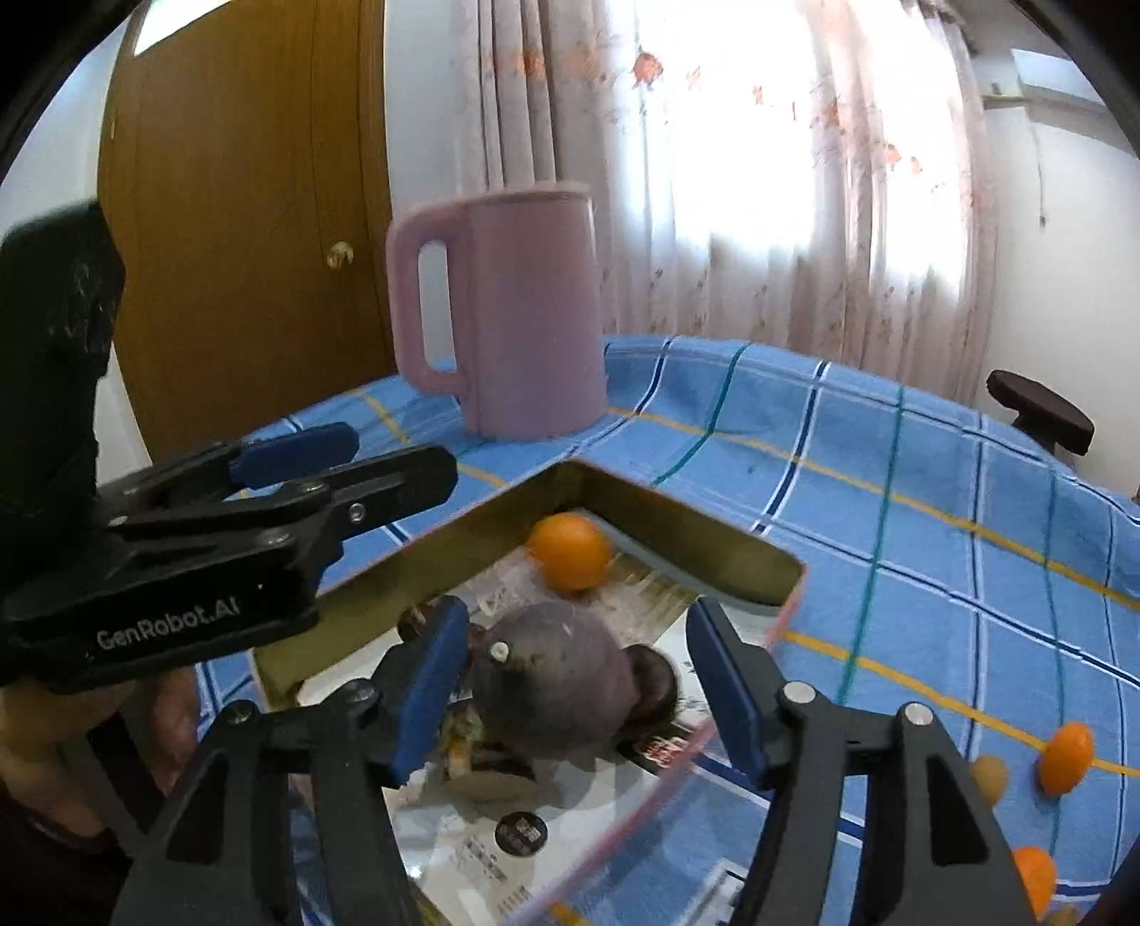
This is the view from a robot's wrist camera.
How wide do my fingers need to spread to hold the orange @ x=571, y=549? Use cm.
~3.7 centimeters
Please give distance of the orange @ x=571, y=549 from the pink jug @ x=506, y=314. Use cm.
~21.1 centimeters
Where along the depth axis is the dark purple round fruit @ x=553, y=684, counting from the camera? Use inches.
~4.3 inches
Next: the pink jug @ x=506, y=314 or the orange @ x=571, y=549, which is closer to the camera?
the orange
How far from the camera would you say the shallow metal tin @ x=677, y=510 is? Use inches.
~8.2 inches
